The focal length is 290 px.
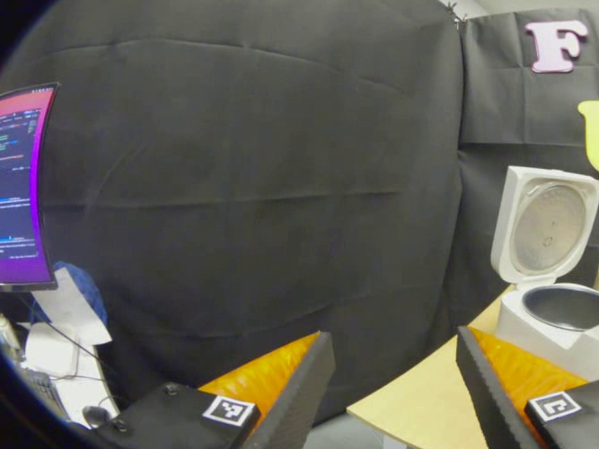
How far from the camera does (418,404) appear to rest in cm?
39.2

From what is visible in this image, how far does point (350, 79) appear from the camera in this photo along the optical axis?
2.515ft

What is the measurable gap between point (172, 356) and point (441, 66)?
155.6cm

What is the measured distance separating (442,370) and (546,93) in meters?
1.194

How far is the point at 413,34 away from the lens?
0.871 meters

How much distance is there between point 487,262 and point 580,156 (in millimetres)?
622

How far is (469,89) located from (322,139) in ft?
2.844

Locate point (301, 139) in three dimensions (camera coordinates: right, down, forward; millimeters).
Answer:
(-4, -252, 735)

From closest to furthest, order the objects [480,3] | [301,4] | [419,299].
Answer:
[301,4] < [419,299] < [480,3]

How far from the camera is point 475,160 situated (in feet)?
3.314

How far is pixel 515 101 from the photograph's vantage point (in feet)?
2.739

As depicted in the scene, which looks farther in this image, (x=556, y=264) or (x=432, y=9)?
(x=432, y=9)

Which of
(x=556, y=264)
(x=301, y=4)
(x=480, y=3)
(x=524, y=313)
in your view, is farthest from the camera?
(x=480, y=3)

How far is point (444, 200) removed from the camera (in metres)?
1.059

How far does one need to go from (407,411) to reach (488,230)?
895 mm

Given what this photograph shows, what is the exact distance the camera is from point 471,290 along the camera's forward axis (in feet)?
3.373

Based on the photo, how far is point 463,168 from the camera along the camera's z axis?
41.62 inches

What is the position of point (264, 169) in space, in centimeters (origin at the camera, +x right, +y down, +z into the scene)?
(-9.2, -15.2, 70.5)

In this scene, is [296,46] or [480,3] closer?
[296,46]

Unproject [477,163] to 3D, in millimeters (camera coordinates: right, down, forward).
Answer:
(727, -291, 1002)

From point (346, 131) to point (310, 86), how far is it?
18.8 centimetres

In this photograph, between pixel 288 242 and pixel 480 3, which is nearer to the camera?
pixel 288 242

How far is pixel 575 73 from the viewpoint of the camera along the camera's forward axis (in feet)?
1.877
